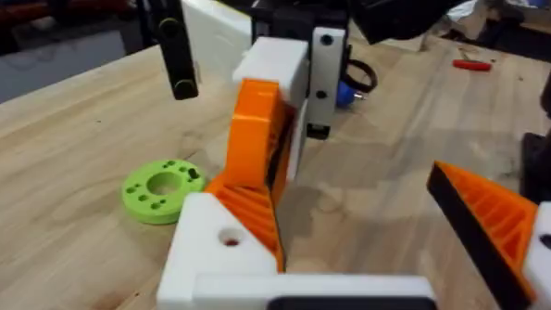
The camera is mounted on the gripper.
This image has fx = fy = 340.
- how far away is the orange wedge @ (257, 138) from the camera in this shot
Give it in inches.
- About 5.9 inches
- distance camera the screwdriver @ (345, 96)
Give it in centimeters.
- About 54.2 centimeters
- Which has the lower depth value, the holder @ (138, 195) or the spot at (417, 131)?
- The holder @ (138, 195)
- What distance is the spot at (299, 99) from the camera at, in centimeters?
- About 20.0 centimeters
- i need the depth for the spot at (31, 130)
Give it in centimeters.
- About 47.2 centimeters
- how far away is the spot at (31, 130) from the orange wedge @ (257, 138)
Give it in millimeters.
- About 464 millimeters
